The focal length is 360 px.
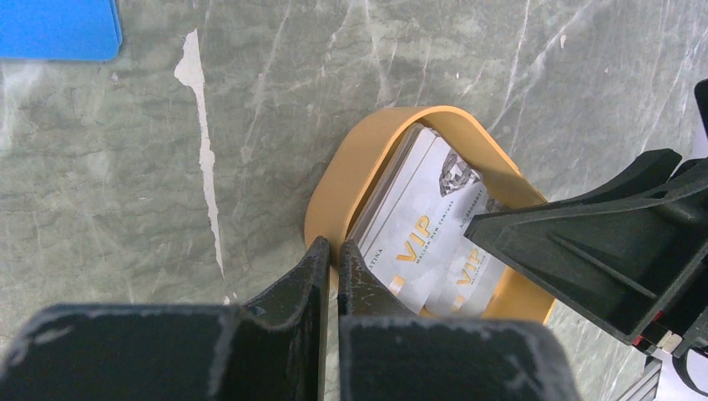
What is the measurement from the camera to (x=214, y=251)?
15.9 centimetres

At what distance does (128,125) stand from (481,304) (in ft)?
0.767

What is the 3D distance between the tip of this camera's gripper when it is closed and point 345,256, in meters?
0.032

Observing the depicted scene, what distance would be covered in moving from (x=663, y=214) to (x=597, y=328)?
32.5 cm

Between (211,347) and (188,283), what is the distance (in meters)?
0.138

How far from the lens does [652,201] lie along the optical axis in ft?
0.509

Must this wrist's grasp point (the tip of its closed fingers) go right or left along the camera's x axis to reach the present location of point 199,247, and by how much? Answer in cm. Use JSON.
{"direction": "left", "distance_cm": 6.0}

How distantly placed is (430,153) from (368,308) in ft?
0.374

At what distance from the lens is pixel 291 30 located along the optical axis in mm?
157

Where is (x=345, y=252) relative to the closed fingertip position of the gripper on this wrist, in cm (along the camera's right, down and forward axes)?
(0.3, 0.0, -2.6)

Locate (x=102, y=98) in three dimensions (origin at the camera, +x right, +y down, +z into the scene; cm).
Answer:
(-8.9, -3.7, 12.6)

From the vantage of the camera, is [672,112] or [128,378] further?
[672,112]

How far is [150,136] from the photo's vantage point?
0.136 m

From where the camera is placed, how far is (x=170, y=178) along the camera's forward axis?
0.470ft

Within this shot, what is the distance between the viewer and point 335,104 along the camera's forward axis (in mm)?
176

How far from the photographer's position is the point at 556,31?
26.0 centimetres

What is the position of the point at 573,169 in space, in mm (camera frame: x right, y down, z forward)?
(192, -29, 311)

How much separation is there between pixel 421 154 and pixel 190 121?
0.103m

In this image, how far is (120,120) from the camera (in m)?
0.130

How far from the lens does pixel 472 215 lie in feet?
0.668

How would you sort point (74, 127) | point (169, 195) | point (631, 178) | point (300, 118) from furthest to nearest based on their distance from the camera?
point (631, 178) → point (300, 118) → point (169, 195) → point (74, 127)

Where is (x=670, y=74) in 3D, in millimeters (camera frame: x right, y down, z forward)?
(342, -138, 384)

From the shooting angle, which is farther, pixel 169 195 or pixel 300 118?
pixel 300 118

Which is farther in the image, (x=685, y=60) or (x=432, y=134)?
(x=685, y=60)

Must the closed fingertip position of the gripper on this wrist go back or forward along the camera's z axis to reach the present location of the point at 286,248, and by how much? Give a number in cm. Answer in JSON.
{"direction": "forward", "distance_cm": 2.8}

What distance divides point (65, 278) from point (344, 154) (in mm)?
119

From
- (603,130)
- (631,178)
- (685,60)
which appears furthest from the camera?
(685,60)
